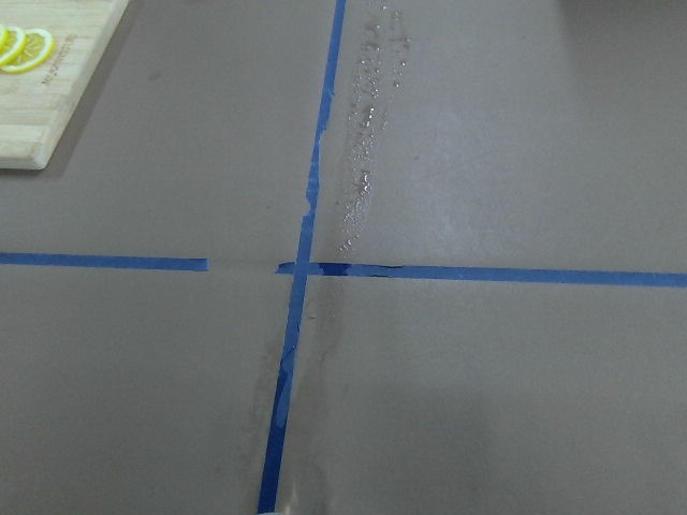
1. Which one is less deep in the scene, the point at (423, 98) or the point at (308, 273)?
point at (308, 273)
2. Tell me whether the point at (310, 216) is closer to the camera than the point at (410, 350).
no
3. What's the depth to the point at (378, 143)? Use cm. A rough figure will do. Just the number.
41
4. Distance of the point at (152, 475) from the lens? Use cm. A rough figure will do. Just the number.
30
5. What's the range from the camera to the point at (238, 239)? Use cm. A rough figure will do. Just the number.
38
